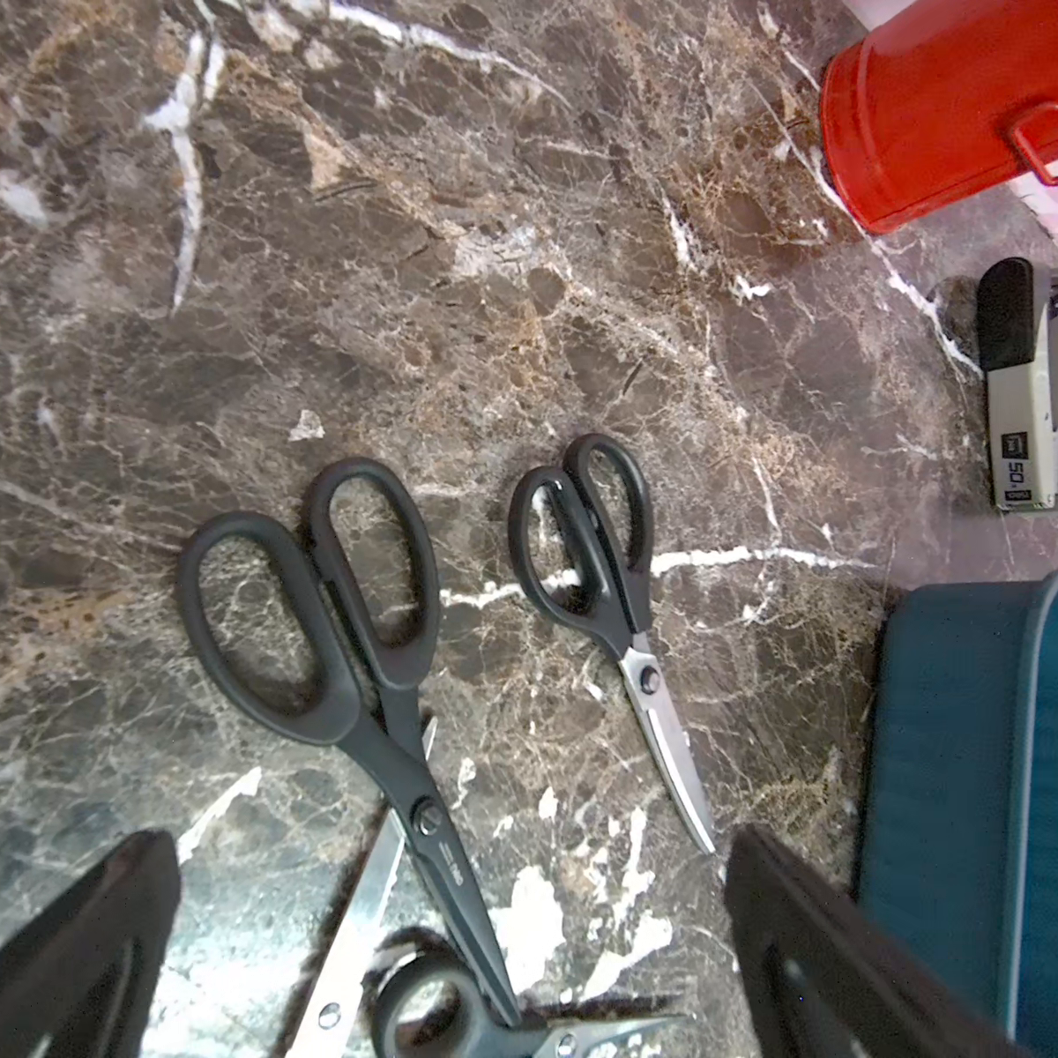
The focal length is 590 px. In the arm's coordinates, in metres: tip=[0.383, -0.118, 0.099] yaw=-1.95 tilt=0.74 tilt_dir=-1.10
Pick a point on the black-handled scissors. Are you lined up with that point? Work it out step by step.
Black-handled scissors: at (383, 740)
Spot straight below the gripper: (307, 748)
Gap right in the picture ≈ 0.023 m
Gap up in the picture ≈ -0.002 m
Picture right, in the arm's axes = (cos(yaw), sin(yaw)) = (cos(-1.95), sin(-1.95)) = (-0.370, -0.929)
Picture up, in the arm's axes = (-sin(yaw), cos(yaw)) = (0.929, -0.370)
Move = gap right * picture right + gap up * picture up = 0.023 * (-0.370, -0.929) + (-0.002) * (0.929, -0.370) = (-0.010, -0.021) m
Goal = tip + move = (0.383, -0.118) + (-0.010, -0.021) = (0.373, -0.139) m
Distance to move = sqrt((-0.010)^2 + (-0.021)^2) = 0.023 m
Lined up (within 0.02 m)? 0.023 >= 0.02, so no
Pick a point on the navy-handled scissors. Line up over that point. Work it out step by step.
Navy-handled scissors: at (612, 614)
Spot straight below the gripper: (307, 748)
Gap right in the picture ≈ 0.109 m
Gap up in the picture ≈ 0.029 m
Picture right, in the arm's axes = (cos(yaw), sin(yaw)) = (cos(-1.95), sin(-1.95)) = (-0.370, -0.929)
Picture up, in the arm's axes = (-sin(yaw), cos(yaw)) = (0.929, -0.370)
Move = gap right * picture right + gap up * picture up = 0.109 * (-0.370, -0.929) + 0.029 * (0.929, -0.370) = (-0.013, -0.112) m
Goal = tip + move = (0.383, -0.118) + (-0.013, -0.112) = (0.370, -0.230) m
Distance to move = sqrt((-0.013)^2 + (-0.112)^2) = 0.113 m
Lined up to begin with (within 0.02 m)? 0.113 >= 0.02, so no
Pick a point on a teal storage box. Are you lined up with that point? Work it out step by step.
Teal storage box: at (1000, 875)
Spot straight below the gripper: (307, 748)
Gap right in the picture ≈ 0.267 m
Gap up in the picture ≈ -0.071 m
Picture right, in the arm's axes = (cos(yaw), sin(yaw)) = (cos(-1.95), sin(-1.95)) = (-0.370, -0.929)
Picture up, in the arm's axes = (-sin(yaw), cos(yaw)) = (0.929, -0.370)
Move = gap right * picture right + gap up * picture up = 0.267 * (-0.370, -0.929) + (-0.071) * (0.929, -0.370) = (-0.165, -0.222) m
Goal = tip + move = (0.383, -0.118) + (-0.165, -0.222) = (0.218, -0.340) m
Distance to move = sqrt((-0.165)^2 + (-0.222)^2) = 0.277 m
Lined up (within 0.02 m)? 0.277 >= 0.02, so no
